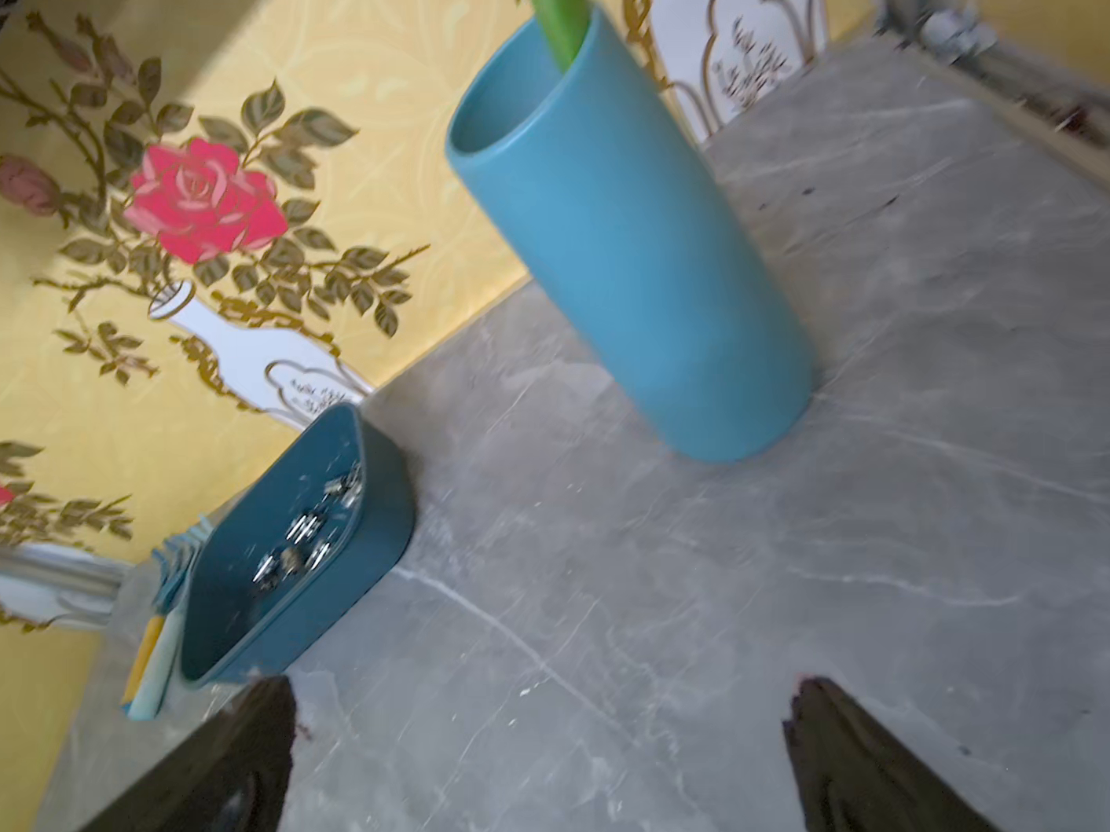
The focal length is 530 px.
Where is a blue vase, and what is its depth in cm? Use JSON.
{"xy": [580, 166], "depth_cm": 19.2}
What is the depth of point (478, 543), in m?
0.405
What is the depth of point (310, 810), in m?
0.381
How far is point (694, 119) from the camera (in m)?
0.454
